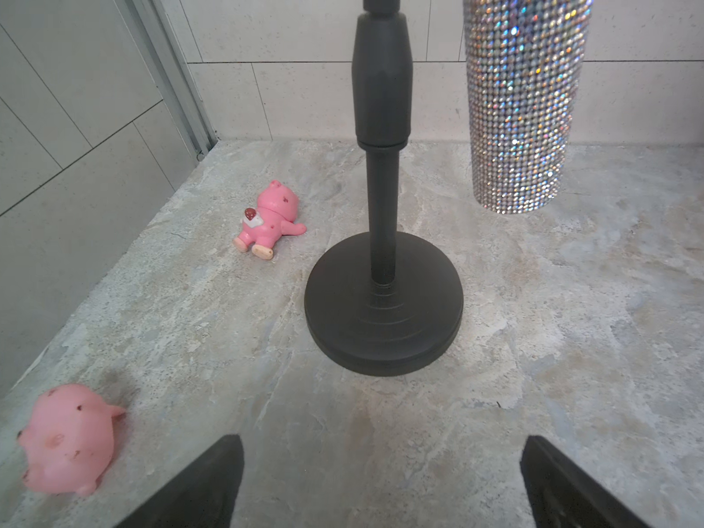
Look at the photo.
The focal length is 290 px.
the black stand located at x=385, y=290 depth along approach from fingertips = 112 mm
